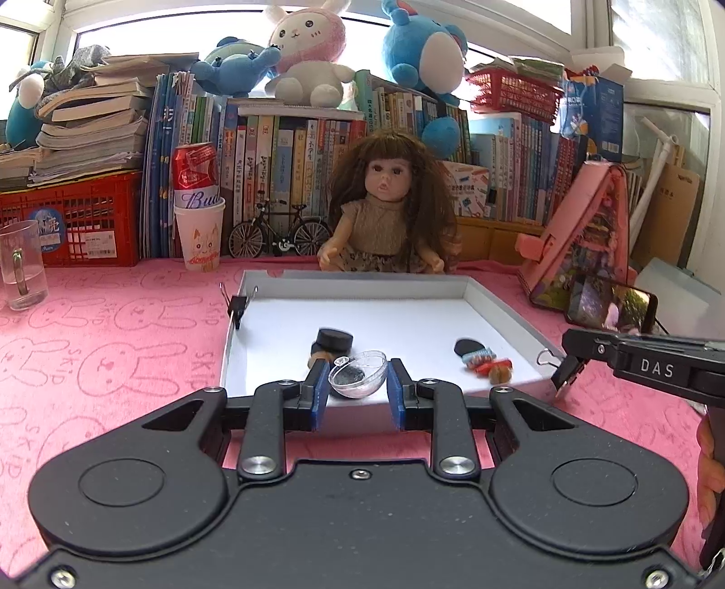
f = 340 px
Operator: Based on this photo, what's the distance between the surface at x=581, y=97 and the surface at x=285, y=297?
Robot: 31.9 inches.
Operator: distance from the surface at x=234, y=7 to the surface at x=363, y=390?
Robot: 31.0 inches.
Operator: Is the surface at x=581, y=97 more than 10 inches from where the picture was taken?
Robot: Yes.
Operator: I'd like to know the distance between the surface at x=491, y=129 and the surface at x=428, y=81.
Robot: 6.8 inches.
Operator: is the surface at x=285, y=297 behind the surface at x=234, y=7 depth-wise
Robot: No.
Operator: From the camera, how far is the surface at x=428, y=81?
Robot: 21.7 inches.
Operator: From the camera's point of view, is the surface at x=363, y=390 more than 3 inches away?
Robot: Yes.
